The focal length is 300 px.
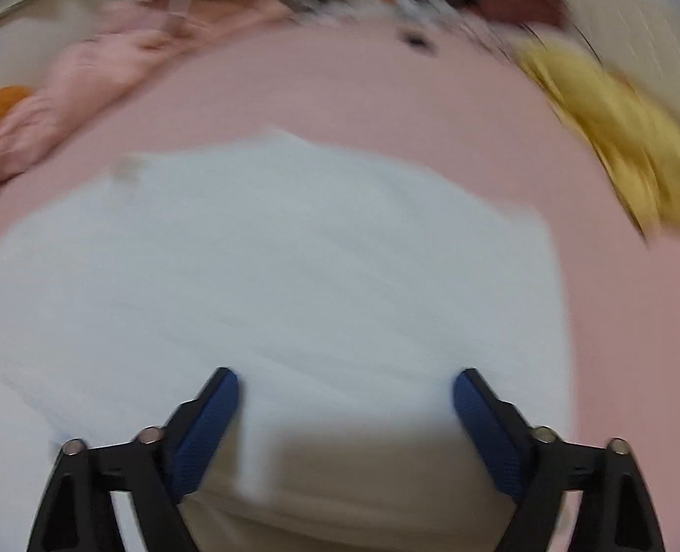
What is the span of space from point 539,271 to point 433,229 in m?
0.066

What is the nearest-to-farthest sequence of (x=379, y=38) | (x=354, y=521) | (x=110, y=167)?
1. (x=354, y=521)
2. (x=110, y=167)
3. (x=379, y=38)

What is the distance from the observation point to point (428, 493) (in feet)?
0.297

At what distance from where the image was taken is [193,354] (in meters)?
0.125

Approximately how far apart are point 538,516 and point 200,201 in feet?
0.751

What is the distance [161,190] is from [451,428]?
0.807ft

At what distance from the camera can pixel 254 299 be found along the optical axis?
142mm

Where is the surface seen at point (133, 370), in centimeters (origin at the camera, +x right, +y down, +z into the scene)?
(-10.1, 4.5, 11.8)

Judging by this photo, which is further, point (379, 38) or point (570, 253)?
point (379, 38)

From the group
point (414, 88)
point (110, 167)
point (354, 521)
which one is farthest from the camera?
point (414, 88)

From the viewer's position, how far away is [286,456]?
0.101 meters

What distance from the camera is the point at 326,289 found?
14.4 centimetres

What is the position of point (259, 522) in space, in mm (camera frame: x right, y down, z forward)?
(-32, 94, 86)

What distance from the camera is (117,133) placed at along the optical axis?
0.315 meters

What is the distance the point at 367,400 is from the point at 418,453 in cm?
3.0

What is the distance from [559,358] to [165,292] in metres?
0.206

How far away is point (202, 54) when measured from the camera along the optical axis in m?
0.571

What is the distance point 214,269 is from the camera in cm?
15.5

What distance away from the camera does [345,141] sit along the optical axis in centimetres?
24.9

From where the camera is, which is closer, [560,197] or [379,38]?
[560,197]

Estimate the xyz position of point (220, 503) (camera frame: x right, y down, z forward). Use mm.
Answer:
(-49, 90, 89)

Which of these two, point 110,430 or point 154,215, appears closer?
point 110,430

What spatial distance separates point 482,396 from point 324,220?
0.407 feet
